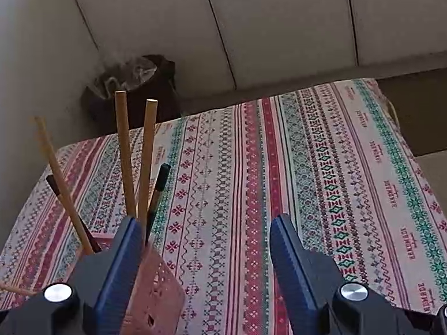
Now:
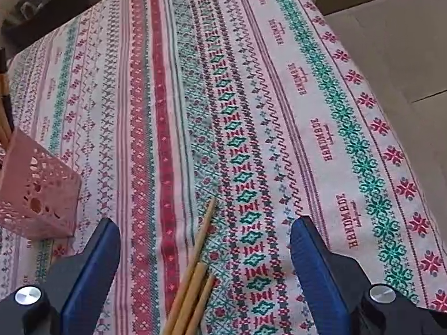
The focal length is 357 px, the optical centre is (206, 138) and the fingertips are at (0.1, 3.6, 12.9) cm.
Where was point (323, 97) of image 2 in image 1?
[429, 264]
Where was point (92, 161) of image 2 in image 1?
[199, 281]
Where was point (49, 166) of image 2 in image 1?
[153, 273]
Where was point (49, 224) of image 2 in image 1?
[141, 328]
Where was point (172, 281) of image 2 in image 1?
out of view
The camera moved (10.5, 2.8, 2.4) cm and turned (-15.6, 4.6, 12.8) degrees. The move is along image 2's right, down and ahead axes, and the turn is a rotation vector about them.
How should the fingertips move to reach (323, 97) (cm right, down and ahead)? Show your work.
In image 1: (429, 264)
Lens distortion: too large to triangulate
Depth by eye ≈ 29.0 cm
Right of the camera ≈ 9.9 cm
Down from the camera ≈ -3.5 cm
Offset = (right, down, depth) - fingertips = (9.9, -3.5, 29.0) - (0.1, 3.6, 12.9) = (9.8, -7.1, 16.1) cm
Would closing now pinch that exact spot? no
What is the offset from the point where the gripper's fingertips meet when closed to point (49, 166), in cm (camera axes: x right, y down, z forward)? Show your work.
In image 1: (153, 273)
Lens distortion: too large to triangulate
Depth by eye ≈ 31.6 cm
Right of the camera ≈ -14.9 cm
Down from the camera ≈ 2.6 cm
Offset = (right, down, depth) - fingertips = (-14.9, 2.6, 31.6) - (0.1, 3.6, 12.9) = (-15.0, -1.0, 18.7) cm
Would closing now pinch that exact spot? no
